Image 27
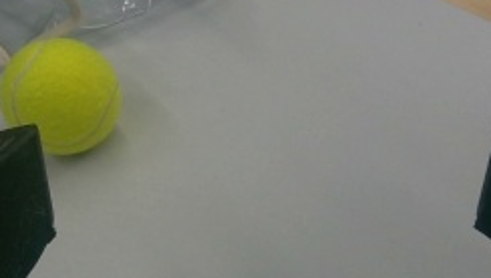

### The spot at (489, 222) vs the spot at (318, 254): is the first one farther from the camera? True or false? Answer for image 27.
false

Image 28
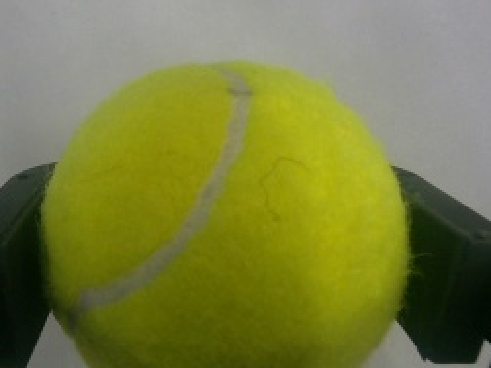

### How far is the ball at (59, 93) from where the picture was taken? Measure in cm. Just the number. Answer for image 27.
22.4

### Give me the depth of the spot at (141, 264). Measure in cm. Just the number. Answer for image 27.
21.5

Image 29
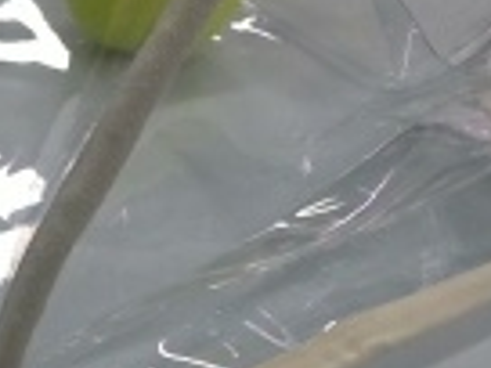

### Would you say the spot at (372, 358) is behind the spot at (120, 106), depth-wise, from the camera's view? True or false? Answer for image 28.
true

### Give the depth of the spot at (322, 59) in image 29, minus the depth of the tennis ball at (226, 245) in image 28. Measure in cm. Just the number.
26.6

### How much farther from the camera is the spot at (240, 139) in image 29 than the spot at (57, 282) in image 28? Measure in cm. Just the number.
19.8

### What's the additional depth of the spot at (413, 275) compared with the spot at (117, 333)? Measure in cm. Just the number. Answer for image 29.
3.4

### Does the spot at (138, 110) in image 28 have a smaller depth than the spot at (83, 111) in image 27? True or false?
true

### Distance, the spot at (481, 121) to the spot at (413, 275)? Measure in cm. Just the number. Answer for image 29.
10.7

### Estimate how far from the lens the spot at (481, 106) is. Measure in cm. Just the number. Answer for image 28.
13.4

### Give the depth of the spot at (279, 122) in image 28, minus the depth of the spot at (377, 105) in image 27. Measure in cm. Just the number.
-23.0

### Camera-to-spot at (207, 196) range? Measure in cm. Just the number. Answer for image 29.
24.0

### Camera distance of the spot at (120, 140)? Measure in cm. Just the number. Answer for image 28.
7.1

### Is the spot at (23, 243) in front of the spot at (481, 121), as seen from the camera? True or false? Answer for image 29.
true

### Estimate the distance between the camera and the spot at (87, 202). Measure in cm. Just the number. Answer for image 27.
24.0

